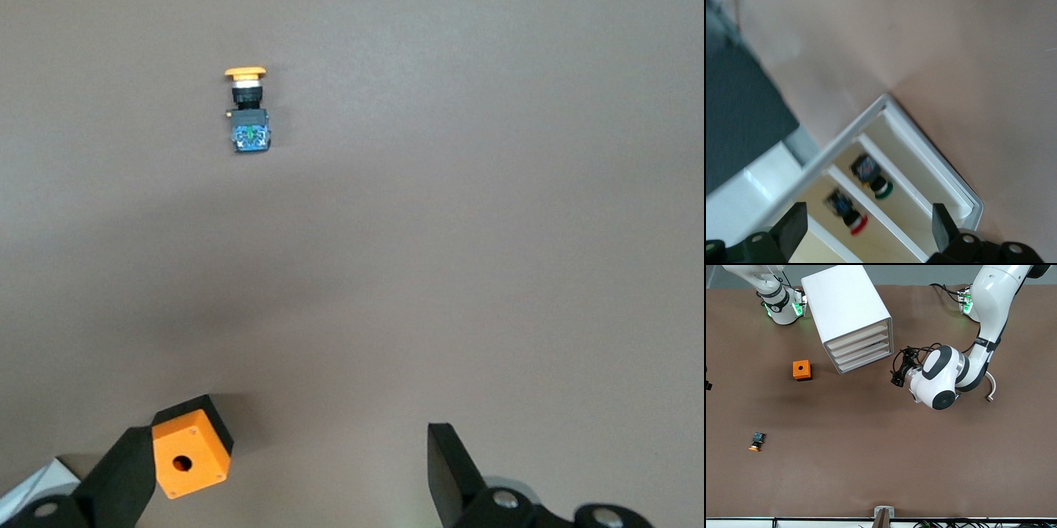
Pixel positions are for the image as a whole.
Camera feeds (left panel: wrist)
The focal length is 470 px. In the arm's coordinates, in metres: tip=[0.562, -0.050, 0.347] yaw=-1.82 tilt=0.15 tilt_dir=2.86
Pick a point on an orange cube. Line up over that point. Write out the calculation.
Orange cube: at (189, 447)
Spot straight below the gripper: (309, 232)
Offset right in the image: about -0.133 m
Offset up in the image: about -0.223 m
Image right, in the arm's axes = (cos(yaw), sin(yaw)) = (cos(-1.82), sin(-1.82)) = (-0.247, -0.969)
Image up, in the arm's axes = (-sin(yaw), cos(yaw)) = (0.969, -0.247)
Move = offset right * image right + offset up * image up = -0.133 * (-0.247, -0.969) + (-0.223) * (0.969, -0.247) = (-0.183, 0.184) m
Goal = tip + move = (0.562, -0.050) + (-0.183, 0.184) = (0.379, 0.134) m
Distance to move = sqrt((-0.183)^2 + 0.184^2) = 0.260 m
Lined up before moving (within 0.02 m)? 0.260 >= 0.02, so no
